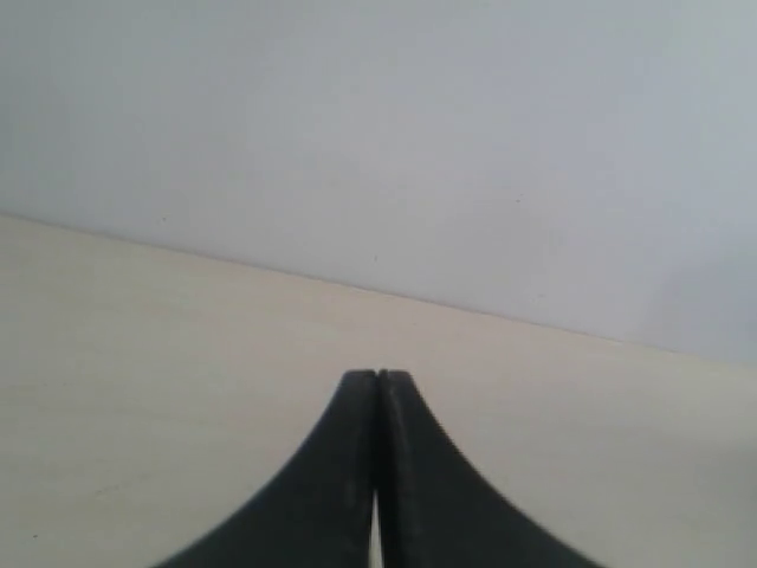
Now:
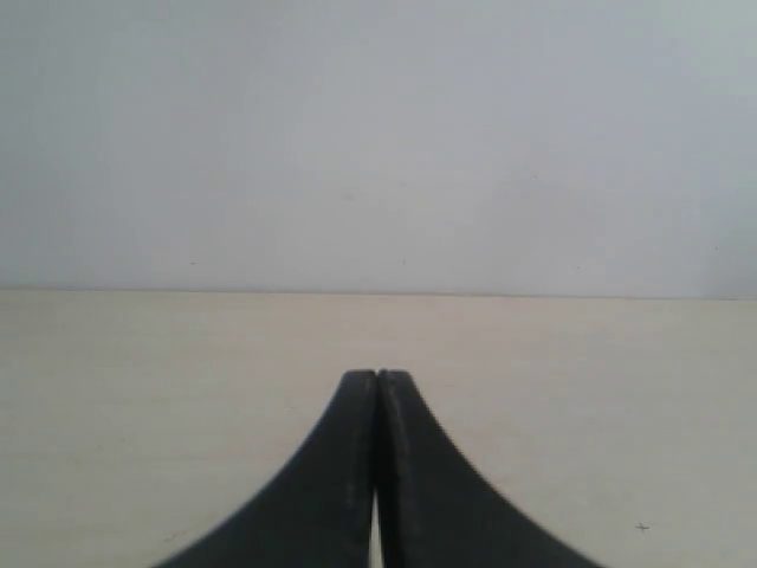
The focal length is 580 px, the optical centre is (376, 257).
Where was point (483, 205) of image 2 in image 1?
[463, 219]
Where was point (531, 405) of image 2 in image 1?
[475, 421]
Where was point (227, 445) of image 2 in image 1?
[171, 409]
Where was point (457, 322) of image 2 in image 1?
[416, 328]
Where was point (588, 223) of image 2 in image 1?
[558, 256]
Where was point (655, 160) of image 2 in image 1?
[632, 209]
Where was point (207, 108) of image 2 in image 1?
[211, 66]
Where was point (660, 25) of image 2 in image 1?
[663, 81]
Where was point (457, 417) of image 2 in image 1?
hidden
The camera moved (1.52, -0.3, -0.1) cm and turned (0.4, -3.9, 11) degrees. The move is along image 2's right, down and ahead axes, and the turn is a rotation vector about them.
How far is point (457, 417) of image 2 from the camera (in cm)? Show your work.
Match in image 1: hidden, so can't triangulate
Depth by eye ≈ 51.3 cm
